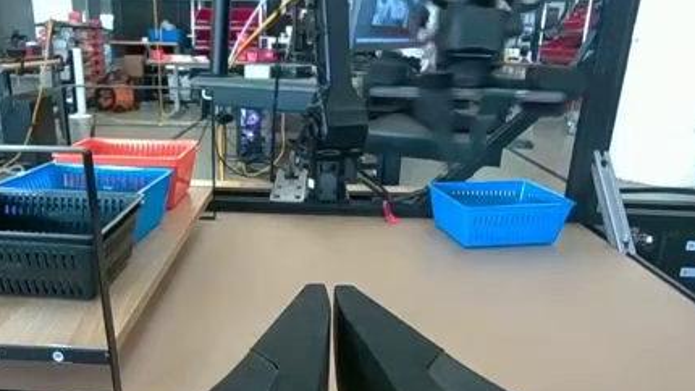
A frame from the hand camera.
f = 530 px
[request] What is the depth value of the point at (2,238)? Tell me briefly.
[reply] About 36.9 centimeters.
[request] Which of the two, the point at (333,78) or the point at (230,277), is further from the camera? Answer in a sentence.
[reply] That's the point at (333,78).
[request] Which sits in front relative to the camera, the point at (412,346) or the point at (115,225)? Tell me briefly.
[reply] Closer: the point at (412,346)
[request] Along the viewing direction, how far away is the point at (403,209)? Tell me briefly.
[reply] Roughly 78.3 centimeters.
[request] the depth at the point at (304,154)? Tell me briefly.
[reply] Maybe 77.7 centimeters.
